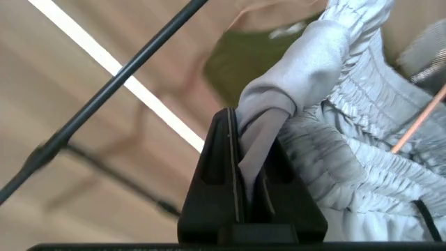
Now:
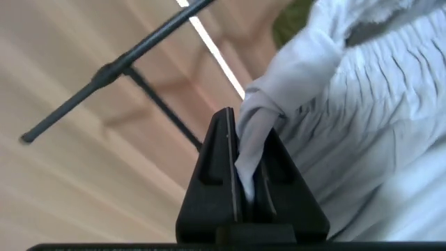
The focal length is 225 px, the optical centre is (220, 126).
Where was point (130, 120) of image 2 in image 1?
[78, 194]
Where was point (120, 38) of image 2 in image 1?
[51, 114]
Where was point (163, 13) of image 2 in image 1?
[94, 82]
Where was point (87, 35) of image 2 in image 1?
[11, 118]
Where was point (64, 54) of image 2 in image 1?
out of view
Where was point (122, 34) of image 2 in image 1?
[53, 110]
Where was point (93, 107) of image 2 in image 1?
[29, 194]
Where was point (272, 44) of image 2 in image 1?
[206, 88]
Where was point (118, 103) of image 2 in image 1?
[61, 180]
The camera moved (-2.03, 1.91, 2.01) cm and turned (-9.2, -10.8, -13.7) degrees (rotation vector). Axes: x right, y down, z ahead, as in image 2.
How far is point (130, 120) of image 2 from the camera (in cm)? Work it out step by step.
Same point in image 1: (78, 194)
Lens distortion: small
Corrected for the turn = (78, 194) rotated by (9.2, 10.8, 13.7) degrees = (127, 125)
Parallax in y = 125 - 120 = 5 px, too small to triangulate
Depth ≈ 69.5 cm
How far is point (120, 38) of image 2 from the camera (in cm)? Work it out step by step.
Same point in image 1: (51, 114)
Lens distortion: small
Corrected for the turn = (51, 114) rotated by (9.2, 10.8, 13.7) degrees = (116, 49)
Parallax in y = 49 - 38 = 11 px
Pixels from centre = 49 - 126 = -77 px
Depth = (focal length * move down - pixels from centre * move ahead) / parallax = (225 * 1.91 - (-77) * 2.01) / 11 = (429.75 - (-154.77)) / 11 = 584.52 / 11 = 53.1 cm
